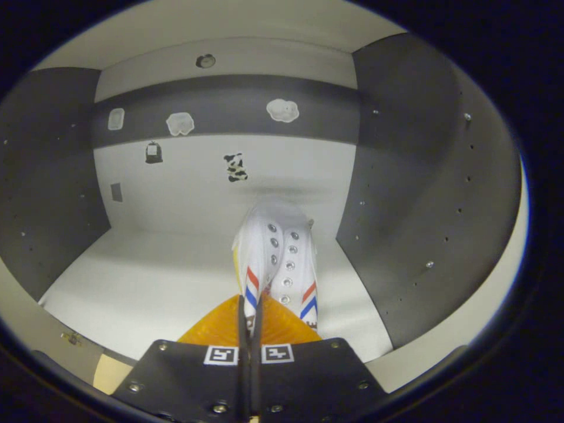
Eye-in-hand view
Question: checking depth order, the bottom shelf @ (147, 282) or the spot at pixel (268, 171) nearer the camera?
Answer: The bottom shelf @ (147, 282)

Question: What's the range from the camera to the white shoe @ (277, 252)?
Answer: About 15.4 cm

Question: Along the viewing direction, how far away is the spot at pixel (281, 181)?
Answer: About 30.1 cm

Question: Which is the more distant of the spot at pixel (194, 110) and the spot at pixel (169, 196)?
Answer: The spot at pixel (169, 196)

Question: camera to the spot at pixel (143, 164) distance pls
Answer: About 25.0 cm

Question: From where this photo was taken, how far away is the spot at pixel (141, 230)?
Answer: About 30.6 cm

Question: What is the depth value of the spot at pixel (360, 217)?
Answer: About 28.4 cm

